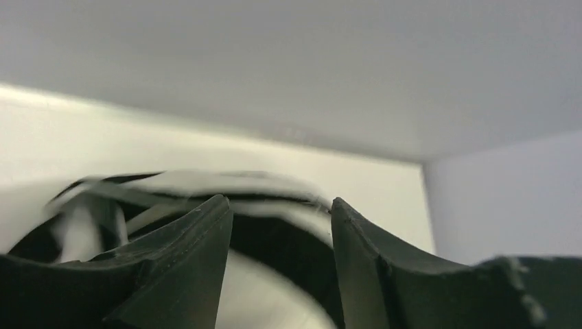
[INFO] depth of the surface at 526,164 (inches): 25.3
[INFO] lens-to-surface at 111,160 distance (inches): 11.8
[INFO] point-to-point distance the surface at 383,192–the surface at 526,164 (inches): 13.0
